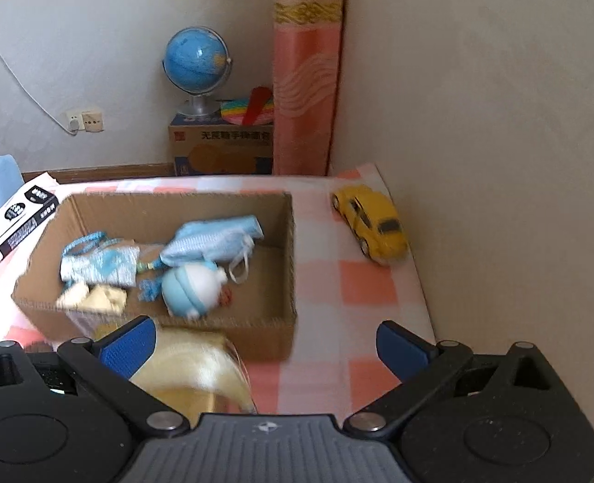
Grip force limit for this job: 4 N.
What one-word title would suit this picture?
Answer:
Playthings
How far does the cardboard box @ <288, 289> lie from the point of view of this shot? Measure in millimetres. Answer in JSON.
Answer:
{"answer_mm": 243}
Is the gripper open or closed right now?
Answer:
The gripper is open, with its two fingers spread wide apart.
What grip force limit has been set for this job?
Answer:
4 N
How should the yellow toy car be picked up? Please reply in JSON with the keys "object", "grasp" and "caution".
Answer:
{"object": "yellow toy car", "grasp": "close gently on both sides of the body", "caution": "it may roll on its wheels, and the wall is close by"}
